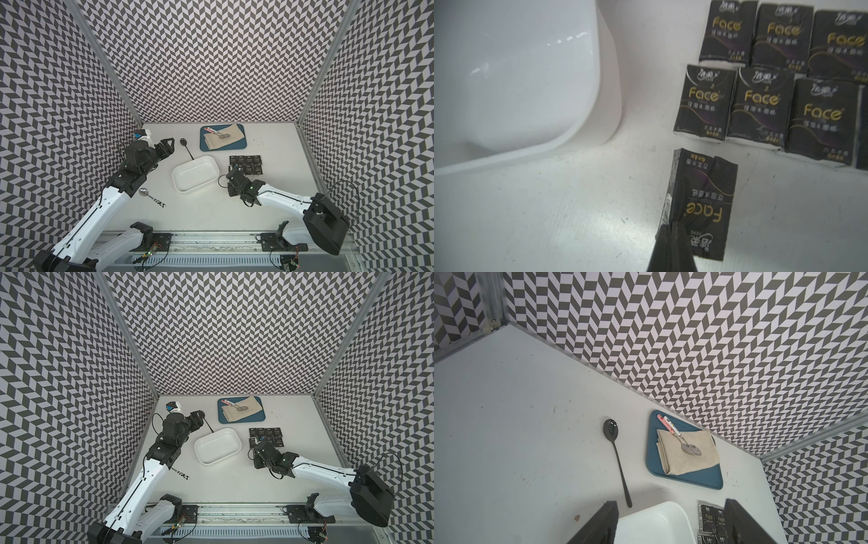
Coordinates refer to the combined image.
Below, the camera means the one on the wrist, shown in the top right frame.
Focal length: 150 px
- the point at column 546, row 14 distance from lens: 174 millimetres
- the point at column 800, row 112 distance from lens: 124 millimetres
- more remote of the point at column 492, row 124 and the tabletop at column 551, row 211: the point at column 492, row 124
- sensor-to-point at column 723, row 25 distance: 145 millimetres
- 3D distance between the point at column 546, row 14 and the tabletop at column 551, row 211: 208 millimetres
